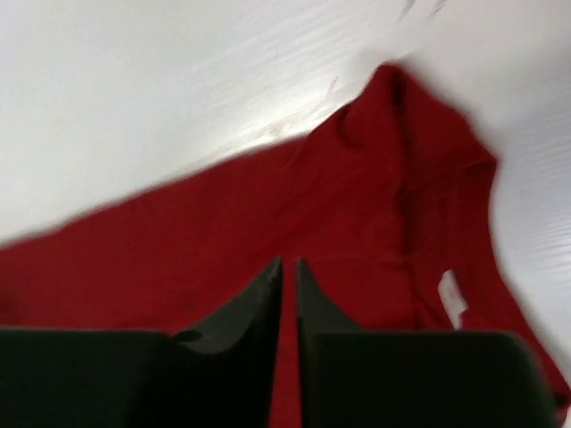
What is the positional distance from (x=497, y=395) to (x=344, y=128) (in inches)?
7.82

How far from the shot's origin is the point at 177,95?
0.834ft

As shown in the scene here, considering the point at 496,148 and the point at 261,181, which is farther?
the point at 261,181

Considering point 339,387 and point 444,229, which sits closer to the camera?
point 339,387

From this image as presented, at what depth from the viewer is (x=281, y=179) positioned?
24.3 cm

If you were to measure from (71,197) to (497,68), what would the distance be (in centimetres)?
32.2

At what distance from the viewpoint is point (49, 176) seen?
1.074ft

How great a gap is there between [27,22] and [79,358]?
0.336m

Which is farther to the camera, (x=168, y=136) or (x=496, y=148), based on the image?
(x=168, y=136)

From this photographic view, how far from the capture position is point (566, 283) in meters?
0.198

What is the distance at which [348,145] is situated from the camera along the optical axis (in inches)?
8.55

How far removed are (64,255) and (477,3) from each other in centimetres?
35.8

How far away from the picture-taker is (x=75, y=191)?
32.1cm

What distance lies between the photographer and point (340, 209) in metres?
0.233

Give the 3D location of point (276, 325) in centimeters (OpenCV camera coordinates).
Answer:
(-0.2, 3.2, 11.0)

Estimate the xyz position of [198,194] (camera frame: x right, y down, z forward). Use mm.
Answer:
(-60, -14, 268)

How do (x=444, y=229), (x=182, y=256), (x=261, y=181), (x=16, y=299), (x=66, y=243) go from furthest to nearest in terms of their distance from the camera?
(x=16, y=299) → (x=66, y=243) → (x=182, y=256) → (x=261, y=181) → (x=444, y=229)

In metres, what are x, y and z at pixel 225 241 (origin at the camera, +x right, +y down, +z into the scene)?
(-0.042, 0.020, 0.272)

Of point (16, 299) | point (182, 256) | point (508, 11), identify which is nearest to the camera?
point (508, 11)

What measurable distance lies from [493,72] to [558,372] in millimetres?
175

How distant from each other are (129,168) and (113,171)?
0.017m

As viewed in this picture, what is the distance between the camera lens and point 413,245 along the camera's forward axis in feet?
0.734

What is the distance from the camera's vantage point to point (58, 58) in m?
0.283
